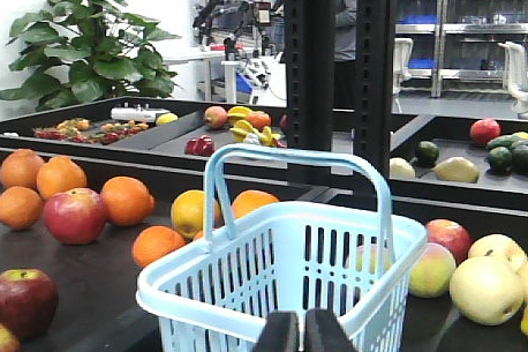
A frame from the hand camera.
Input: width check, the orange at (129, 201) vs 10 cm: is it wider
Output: No.
